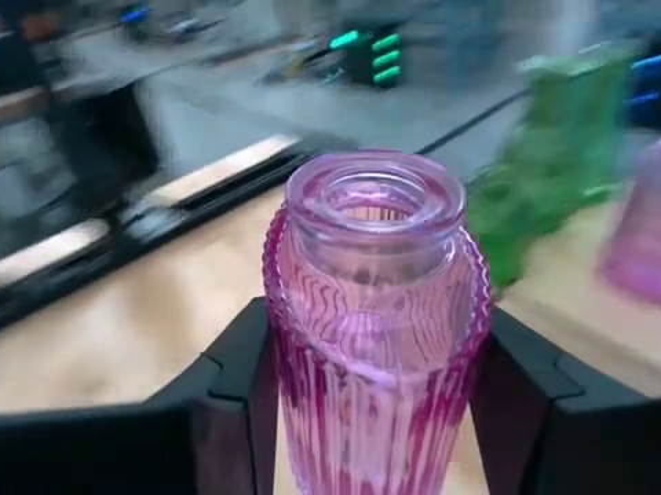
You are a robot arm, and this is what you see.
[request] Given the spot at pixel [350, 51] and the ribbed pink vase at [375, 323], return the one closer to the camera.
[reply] The ribbed pink vase at [375, 323].
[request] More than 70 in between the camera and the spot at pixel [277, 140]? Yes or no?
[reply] No.
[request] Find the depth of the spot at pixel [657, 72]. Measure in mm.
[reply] 2478 mm.
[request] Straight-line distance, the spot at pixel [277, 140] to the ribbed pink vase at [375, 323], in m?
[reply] 0.885 m.
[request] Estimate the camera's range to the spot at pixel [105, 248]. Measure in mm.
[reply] 695 mm.
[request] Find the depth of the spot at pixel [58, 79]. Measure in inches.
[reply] 21.0 in.
